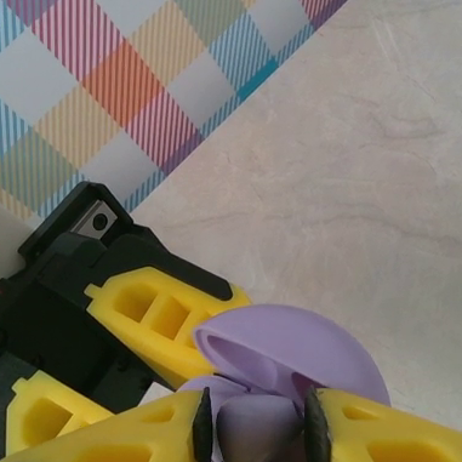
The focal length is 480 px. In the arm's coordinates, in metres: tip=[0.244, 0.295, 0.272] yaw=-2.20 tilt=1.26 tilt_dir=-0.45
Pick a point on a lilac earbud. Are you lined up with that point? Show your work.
Lilac earbud: at (254, 449)
Going straight down, the gripper lands at: (261, 417)
Error right in the picture ≈ -0.002 m
Error up in the picture ≈ -0.005 m
Picture right, in the arm's axes = (cos(yaw), sin(yaw)) = (cos(-2.20), sin(-2.20)) = (-0.589, -0.808)
Picture up, in the arm's axes = (-sin(yaw), cos(yaw)) = (0.808, -0.589)
Move = error right · picture right + error up · picture up = -0.002 · (-0.589, -0.808) + (-0.005) · (0.808, -0.589) = (-0.003, 0.005) m
Goal = tip + move = (0.244, 0.295) + (-0.003, 0.005) = (0.241, 0.300) m
Length of the move = √((-0.003)² + 0.005²) = 0.006 m
Lined up (within 0.02 m)? 0.006 < 0.02, so yes
